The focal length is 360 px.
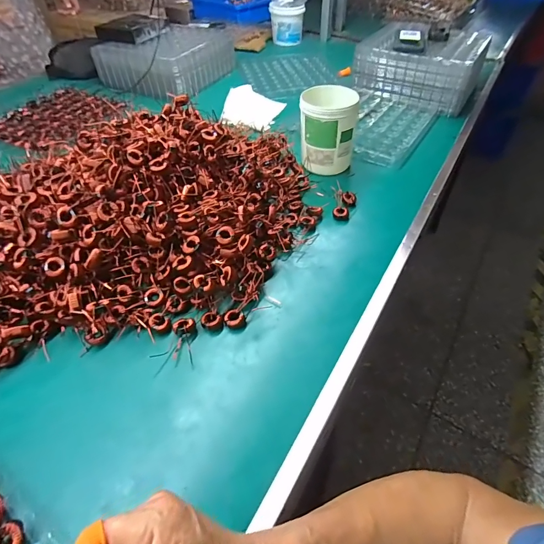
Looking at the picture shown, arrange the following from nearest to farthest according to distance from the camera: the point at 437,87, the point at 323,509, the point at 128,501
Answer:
the point at 323,509 → the point at 128,501 → the point at 437,87

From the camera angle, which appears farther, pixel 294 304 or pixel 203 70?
pixel 203 70

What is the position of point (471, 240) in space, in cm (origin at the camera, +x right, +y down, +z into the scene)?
(82.1, -13.1, 143.1)

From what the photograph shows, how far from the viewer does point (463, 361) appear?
3.898 feet

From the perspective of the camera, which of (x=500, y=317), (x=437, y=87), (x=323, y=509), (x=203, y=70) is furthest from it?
(x=500, y=317)

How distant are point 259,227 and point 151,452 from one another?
320 millimetres

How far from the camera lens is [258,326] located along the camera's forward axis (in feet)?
1.569

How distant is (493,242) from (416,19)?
3.067ft

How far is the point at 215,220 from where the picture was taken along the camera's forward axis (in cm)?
49.2

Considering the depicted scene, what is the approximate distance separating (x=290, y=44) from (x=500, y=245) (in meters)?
1.159

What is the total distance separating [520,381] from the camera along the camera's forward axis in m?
1.120

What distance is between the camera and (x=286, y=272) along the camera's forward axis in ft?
1.764

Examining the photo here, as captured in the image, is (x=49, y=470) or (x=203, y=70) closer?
(x=49, y=470)

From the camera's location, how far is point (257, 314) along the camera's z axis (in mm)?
495

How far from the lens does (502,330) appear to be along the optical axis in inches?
48.99

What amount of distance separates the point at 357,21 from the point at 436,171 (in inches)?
50.70

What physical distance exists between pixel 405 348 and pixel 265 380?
3.038 feet

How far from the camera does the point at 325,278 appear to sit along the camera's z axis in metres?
0.527

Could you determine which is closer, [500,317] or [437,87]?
[437,87]

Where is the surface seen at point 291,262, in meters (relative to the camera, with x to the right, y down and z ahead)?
(0.031, -0.016, 0.559)

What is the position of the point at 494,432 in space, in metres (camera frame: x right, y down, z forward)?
(0.648, 0.464, 1.054)

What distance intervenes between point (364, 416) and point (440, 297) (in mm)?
542

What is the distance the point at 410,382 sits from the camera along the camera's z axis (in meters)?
1.156
